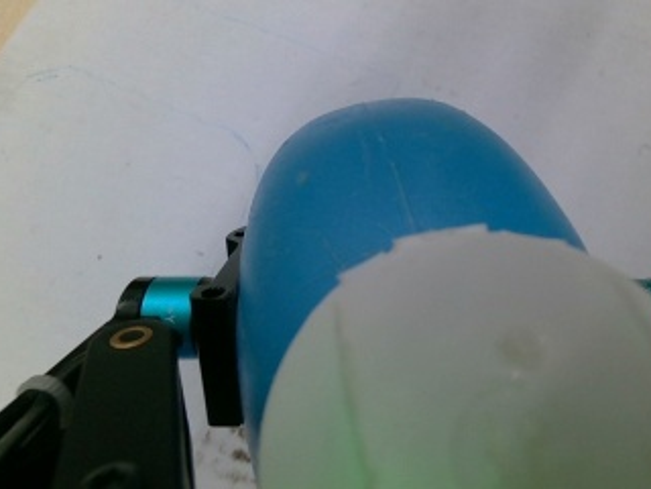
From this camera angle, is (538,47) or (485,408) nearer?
(485,408)

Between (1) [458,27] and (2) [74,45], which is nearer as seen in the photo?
(1) [458,27]

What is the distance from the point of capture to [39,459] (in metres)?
0.077

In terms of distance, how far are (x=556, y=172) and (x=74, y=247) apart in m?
0.287

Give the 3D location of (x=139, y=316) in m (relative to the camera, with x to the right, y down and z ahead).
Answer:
(-0.041, 0.016, 0.101)

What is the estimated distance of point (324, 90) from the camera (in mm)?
274

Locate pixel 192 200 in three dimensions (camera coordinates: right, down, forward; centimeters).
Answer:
(-7.9, -2.6, 26.9)

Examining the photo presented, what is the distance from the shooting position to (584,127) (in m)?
0.251

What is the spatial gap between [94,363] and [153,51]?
267 mm

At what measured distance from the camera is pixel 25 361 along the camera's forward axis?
0.260m

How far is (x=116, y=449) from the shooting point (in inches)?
2.45

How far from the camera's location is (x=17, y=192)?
282mm

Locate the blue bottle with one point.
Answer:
[383, 214]

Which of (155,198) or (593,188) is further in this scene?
(155,198)

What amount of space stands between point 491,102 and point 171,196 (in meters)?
0.200

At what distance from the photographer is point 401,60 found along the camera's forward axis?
0.272 m

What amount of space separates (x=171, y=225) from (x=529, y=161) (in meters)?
0.214

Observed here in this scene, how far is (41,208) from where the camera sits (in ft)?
0.913
